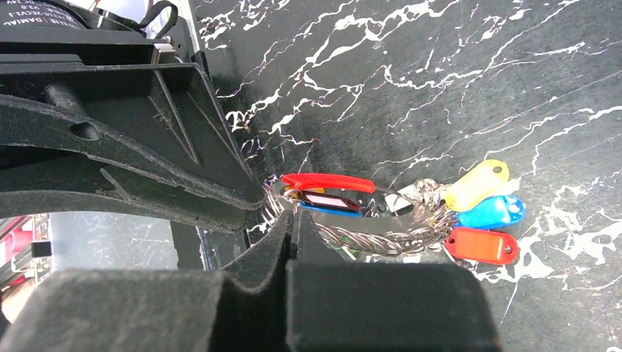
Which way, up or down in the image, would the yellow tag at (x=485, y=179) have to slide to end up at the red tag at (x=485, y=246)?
down
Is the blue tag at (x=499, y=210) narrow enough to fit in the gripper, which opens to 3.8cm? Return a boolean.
true
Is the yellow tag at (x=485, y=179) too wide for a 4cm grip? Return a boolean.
false
